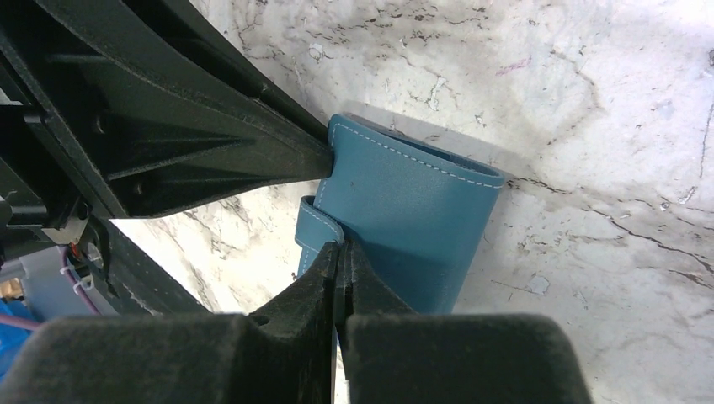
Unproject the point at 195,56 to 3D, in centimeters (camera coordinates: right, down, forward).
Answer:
(-5.6, -5.0, 12.3)

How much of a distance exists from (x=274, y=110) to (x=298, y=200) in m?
0.061

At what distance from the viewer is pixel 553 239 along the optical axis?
125 mm

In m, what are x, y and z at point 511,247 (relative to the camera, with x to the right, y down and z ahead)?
(0.056, 0.016, 0.135)

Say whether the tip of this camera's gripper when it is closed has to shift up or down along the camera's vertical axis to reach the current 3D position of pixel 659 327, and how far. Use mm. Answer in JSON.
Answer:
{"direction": "down", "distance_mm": 21}

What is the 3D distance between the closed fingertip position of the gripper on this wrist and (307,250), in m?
0.023

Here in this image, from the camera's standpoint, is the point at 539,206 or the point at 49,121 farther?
the point at 539,206

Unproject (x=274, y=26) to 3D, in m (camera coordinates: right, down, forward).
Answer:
(-0.039, -0.082, 0.167)

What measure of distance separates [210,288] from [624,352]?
10.08 inches

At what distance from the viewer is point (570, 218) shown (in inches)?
4.74

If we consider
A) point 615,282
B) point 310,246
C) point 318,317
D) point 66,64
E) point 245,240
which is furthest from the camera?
point 245,240

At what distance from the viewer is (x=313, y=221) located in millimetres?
159

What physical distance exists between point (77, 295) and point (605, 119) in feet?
2.087

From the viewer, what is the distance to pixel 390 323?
0.033 metres

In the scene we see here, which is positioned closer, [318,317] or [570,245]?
[318,317]

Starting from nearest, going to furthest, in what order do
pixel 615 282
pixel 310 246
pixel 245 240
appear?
pixel 615 282 < pixel 310 246 < pixel 245 240

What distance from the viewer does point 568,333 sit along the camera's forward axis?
5.20 inches

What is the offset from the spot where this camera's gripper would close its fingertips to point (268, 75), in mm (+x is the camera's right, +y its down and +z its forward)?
(-38, -81, 29)

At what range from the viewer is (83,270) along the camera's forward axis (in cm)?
45.3

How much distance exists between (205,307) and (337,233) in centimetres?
19.5

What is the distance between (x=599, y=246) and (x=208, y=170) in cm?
14.2

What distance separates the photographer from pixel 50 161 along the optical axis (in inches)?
4.43

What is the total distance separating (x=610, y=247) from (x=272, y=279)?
179 mm

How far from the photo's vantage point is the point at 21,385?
0.099 ft

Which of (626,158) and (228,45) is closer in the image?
(626,158)

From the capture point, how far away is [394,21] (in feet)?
0.441

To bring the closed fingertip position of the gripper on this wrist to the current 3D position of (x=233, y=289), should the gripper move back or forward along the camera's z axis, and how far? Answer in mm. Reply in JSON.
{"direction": "forward", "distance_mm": 110}
